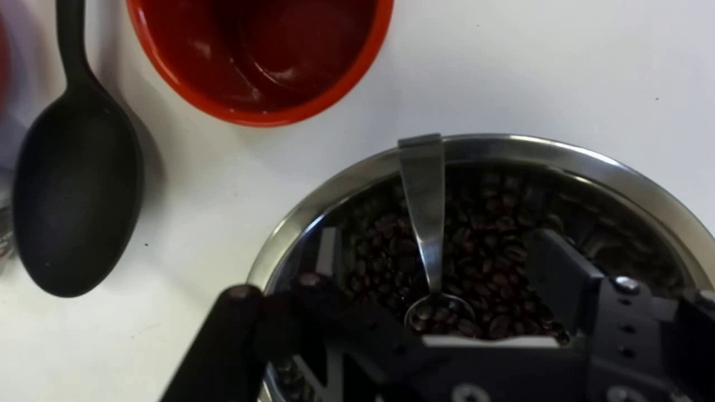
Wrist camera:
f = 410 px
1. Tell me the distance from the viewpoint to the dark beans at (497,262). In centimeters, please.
20.3
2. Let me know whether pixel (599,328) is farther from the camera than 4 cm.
yep
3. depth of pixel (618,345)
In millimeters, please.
89
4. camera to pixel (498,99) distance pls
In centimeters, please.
21.2
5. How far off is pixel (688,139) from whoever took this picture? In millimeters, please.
205
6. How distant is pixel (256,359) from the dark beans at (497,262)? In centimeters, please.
13.9
